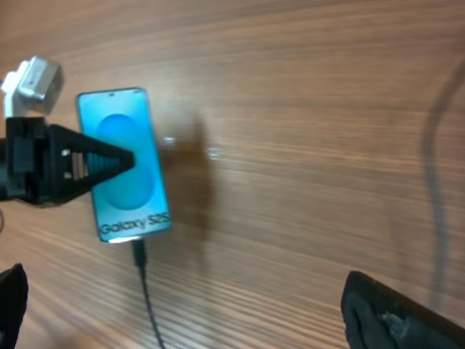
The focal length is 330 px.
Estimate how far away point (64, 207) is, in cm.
45.6
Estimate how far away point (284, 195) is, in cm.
30.6
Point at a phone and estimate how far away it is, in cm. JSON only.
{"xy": [130, 201], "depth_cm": 30.3}
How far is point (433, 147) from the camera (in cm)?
25.4
